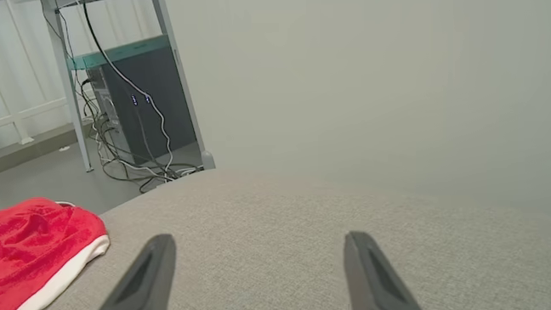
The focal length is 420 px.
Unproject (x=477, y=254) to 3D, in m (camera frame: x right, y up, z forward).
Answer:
(0.154, -0.076, 0.325)

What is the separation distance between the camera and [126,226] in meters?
0.492

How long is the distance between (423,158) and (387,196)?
12.04 inches

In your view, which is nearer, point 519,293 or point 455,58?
point 519,293

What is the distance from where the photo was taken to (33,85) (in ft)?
7.210

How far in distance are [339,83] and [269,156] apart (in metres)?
0.274

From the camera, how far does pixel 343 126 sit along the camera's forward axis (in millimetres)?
811

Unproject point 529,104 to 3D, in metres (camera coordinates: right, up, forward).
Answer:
(0.350, 0.070, 0.597)

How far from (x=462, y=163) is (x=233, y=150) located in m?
0.552

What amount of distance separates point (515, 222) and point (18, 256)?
0.481 metres

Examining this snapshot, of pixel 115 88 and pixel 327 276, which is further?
pixel 115 88

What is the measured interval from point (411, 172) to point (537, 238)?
1.378ft

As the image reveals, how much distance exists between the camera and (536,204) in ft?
2.085

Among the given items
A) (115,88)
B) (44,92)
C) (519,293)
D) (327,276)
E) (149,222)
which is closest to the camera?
(519,293)

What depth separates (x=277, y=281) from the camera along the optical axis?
0.328 metres

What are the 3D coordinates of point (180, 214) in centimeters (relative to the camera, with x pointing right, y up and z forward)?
(-11.3, -7.1, 49.0)

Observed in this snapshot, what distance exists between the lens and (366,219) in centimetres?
40.5

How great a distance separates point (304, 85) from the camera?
2.728 feet

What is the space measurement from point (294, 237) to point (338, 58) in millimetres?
456

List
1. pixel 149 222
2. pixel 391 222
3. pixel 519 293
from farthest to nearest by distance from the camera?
pixel 149 222, pixel 391 222, pixel 519 293

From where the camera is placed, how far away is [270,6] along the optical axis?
81.1 cm

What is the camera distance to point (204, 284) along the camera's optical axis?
0.341m

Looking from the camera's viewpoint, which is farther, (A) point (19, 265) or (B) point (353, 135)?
(B) point (353, 135)
